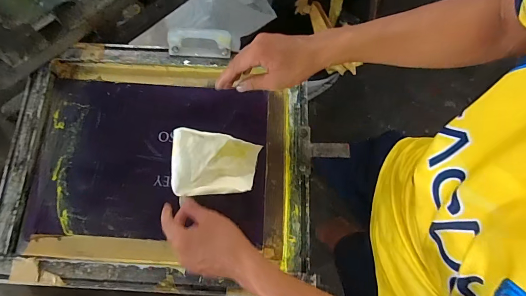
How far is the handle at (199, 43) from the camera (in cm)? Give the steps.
Opposite edges: (167, 42), (231, 44)
Physical span ≈ 12.0 cm
Span in the image = sqrt((231 - 167)^2 + (44 - 42)^2) = 64 px
Focal length ≈ 310 px
Depth = focal length * physical span / span in the image = 310 * 12.0 / 64 = 58.1 cm
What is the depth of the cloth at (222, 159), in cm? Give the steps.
Opposite edges: (171, 163), (257, 163)
Physical span ≈ 14.6 cm
Span in the image = 257 - 171 = 86 px
Depth = focal length * physical span / span in the image = 310 * 14.6 / 86 = 52.6 cm
